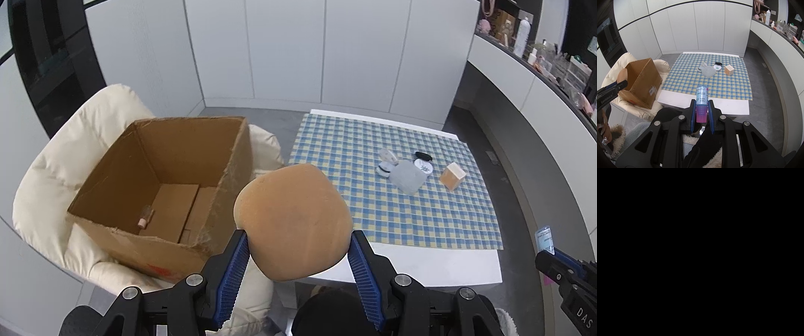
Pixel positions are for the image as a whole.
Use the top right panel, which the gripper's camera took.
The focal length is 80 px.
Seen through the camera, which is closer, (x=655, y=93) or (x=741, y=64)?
(x=655, y=93)

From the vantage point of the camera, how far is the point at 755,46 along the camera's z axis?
5.124 ft

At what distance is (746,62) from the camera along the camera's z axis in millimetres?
1273

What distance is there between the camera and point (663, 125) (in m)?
0.066

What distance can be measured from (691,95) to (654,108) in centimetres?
28.0

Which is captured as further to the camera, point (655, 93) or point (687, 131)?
point (655, 93)

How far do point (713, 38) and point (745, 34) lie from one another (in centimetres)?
56.0

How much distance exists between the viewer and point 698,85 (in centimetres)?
49.5

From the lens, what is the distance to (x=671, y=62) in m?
1.442

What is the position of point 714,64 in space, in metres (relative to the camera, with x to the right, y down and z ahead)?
(0.111, -0.137, 0.602)

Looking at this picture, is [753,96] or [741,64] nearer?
[741,64]

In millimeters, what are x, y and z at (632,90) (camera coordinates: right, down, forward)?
(-341, 40, 295)

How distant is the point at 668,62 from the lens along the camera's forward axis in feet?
4.762

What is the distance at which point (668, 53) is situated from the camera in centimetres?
165.2

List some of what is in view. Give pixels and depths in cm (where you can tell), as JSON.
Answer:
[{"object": "box", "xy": [642, 82], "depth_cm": 37.4}, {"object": "cluttered counter", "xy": [778, 29]}, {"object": "white low table", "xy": [726, 107], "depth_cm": 39.5}, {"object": "light blue label", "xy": [701, 98], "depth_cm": 11.7}, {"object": "grey square lid", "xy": [709, 72], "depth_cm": 51.8}, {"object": "tan cube", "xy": [729, 70], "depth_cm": 48.6}]

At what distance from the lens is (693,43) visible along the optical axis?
53.69 inches

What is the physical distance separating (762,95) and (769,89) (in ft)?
0.745

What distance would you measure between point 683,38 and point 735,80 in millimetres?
1271
